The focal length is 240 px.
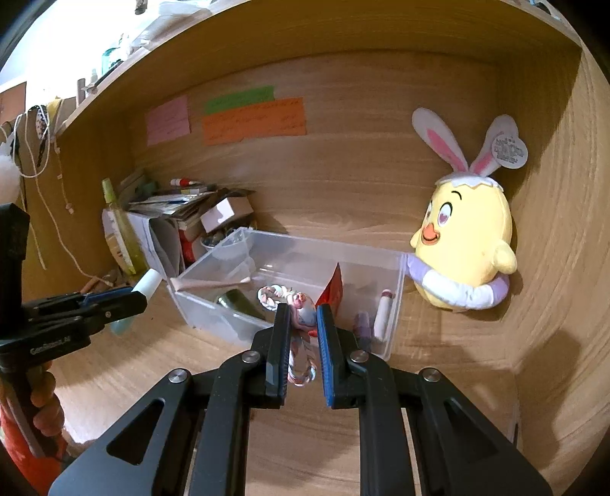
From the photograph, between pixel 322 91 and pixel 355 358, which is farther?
pixel 322 91

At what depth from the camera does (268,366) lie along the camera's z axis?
0.07 meters

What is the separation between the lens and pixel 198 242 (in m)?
0.42

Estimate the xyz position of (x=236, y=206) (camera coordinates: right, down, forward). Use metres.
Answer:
(-0.112, -0.082, 0.396)

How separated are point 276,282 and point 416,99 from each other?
36.0 cm

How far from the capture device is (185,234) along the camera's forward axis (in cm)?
39.2

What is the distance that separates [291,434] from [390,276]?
0.23m

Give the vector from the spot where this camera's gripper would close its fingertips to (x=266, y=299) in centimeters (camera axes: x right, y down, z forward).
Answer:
(-2.3, -0.7, 2.0)

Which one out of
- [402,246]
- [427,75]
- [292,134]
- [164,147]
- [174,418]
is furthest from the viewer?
[164,147]

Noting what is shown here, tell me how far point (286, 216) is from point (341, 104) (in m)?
0.23

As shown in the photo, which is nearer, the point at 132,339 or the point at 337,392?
the point at 337,392

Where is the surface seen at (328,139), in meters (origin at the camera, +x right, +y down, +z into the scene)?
(0.045, -0.181, 0.341)

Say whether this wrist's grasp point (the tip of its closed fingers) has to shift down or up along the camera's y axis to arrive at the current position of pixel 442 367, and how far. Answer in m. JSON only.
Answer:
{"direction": "down", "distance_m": 0.094}

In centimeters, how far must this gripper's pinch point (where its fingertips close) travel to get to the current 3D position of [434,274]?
17.7

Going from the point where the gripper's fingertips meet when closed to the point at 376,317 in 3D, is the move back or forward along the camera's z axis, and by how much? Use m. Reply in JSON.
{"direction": "forward", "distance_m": 0.150}

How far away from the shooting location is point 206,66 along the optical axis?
24.3cm

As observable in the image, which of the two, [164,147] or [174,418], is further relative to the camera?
[164,147]

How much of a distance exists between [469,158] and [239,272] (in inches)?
16.52

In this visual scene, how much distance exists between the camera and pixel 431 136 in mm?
264

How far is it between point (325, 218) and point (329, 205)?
0.084 feet

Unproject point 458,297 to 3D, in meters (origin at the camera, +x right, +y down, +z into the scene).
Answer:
(0.166, 0.046, 0.203)

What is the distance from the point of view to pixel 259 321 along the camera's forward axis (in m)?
0.21

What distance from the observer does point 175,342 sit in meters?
0.28

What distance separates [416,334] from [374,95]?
0.34 metres

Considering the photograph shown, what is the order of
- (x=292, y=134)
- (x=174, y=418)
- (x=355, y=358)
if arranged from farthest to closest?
1. (x=292, y=134)
2. (x=355, y=358)
3. (x=174, y=418)

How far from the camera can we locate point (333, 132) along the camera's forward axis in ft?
1.09

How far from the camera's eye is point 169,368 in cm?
24.0
